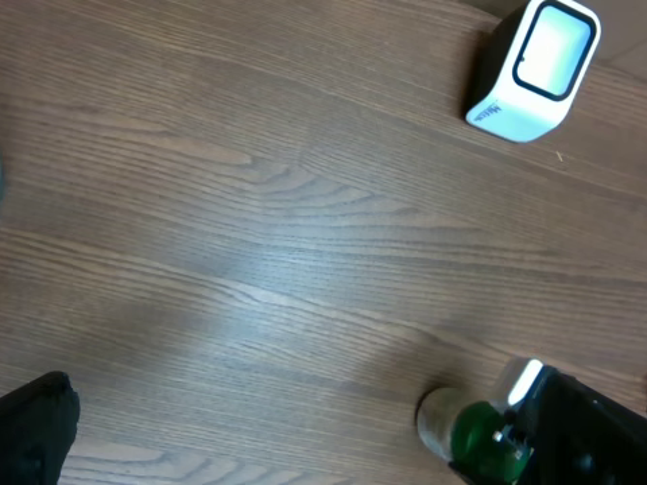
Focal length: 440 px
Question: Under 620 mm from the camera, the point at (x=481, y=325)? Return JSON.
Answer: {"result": true}

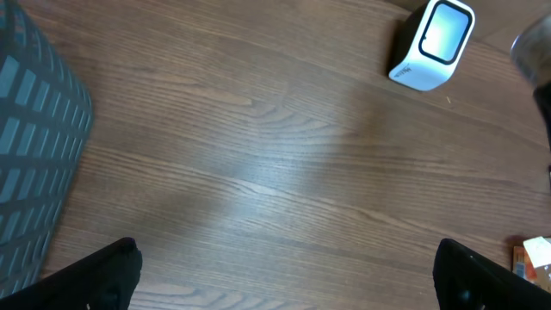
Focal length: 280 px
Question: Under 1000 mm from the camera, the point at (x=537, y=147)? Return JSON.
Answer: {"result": true}

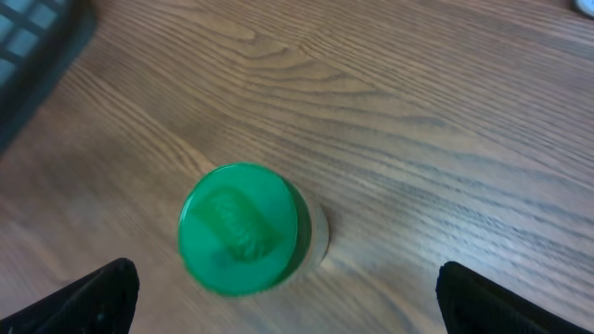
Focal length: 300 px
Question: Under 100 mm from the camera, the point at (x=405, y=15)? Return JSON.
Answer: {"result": false}

